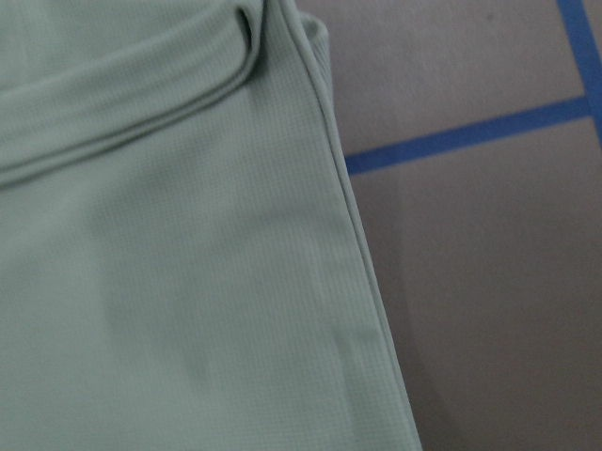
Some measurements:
Question: Compute the depth of the spot at pixel (x=140, y=23) in camera coordinates.
Answer: It's roughly 22.3 cm from the lens.

Question: Now determine: the spot at pixel (x=37, y=50) or the spot at pixel (x=244, y=389), which is farther from the camera?
Answer: The spot at pixel (x=37, y=50) is deeper.

Question: what depth is the spot at pixel (x=170, y=234) at
Answer: It's 20.9 cm away.

Question: camera to the spot at pixel (x=311, y=272) distance pls
Answer: 19.4 cm or so.

Question: In this picture, how far from the camera is the spot at pixel (x=457, y=152)?
Answer: That's 19.6 cm.

Question: how far away is the spot at pixel (x=517, y=259) from the camera in this shot
Answer: 18.8 cm from the camera.

Question: Determine the distance from the spot at pixel (x=311, y=272) to the spot at pixel (x=140, y=23).
Answer: Just about 15.5 cm.

